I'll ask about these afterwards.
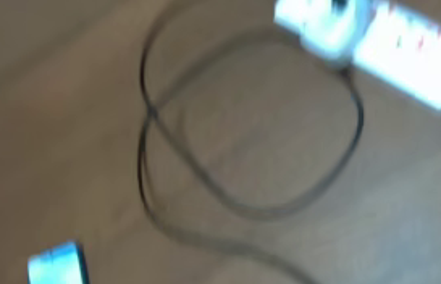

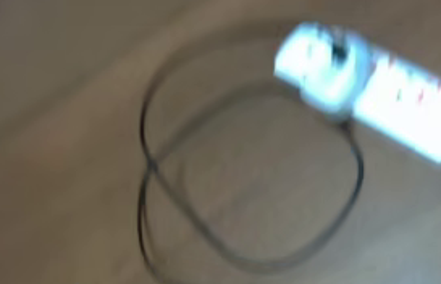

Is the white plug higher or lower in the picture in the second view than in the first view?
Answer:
lower
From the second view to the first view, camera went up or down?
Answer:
down
